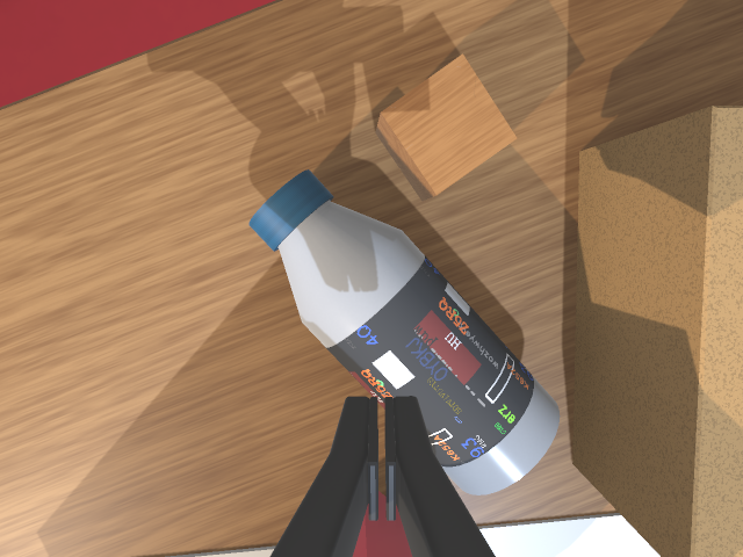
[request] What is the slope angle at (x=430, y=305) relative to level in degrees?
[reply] 33°
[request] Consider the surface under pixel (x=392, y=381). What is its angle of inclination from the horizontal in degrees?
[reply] 30°
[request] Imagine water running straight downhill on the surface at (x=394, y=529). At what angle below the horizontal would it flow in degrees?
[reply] 90°
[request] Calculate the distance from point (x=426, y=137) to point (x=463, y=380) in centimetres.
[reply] 8.4 cm
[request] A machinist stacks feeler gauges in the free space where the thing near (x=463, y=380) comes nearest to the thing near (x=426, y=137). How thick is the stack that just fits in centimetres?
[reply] 1.7 cm
